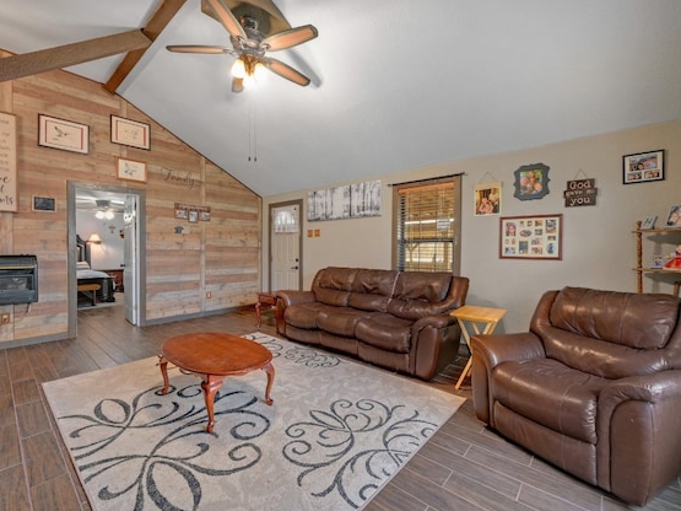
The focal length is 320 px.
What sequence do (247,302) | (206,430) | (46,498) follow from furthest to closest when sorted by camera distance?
(247,302), (206,430), (46,498)

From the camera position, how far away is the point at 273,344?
4.10m

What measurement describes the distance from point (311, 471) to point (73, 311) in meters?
4.19

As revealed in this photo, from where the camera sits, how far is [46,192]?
402 cm

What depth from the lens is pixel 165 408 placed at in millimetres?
2441

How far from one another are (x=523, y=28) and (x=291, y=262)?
466cm

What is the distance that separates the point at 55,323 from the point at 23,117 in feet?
8.57

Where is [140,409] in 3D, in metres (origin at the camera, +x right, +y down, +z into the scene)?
(-1.53, 1.18, 2.41)

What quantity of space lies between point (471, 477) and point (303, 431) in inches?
41.8

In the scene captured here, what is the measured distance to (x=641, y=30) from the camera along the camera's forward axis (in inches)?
89.7

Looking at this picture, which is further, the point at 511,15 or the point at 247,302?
the point at 247,302

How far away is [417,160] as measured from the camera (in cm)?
422

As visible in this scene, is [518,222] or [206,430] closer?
[206,430]

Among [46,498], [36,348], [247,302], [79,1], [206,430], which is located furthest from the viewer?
[247,302]

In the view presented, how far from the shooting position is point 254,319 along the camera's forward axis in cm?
546

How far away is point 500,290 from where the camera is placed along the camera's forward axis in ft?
12.4

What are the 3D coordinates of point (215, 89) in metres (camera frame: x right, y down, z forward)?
(-1.57, -2.08, 3.96)

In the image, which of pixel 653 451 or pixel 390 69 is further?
pixel 390 69

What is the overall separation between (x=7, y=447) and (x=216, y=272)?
3.99m

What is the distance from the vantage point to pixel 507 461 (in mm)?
1980

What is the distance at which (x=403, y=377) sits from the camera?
3.16 metres

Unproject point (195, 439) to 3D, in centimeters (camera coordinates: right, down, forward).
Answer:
(-95, 120, 207)

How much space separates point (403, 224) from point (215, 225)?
3378mm
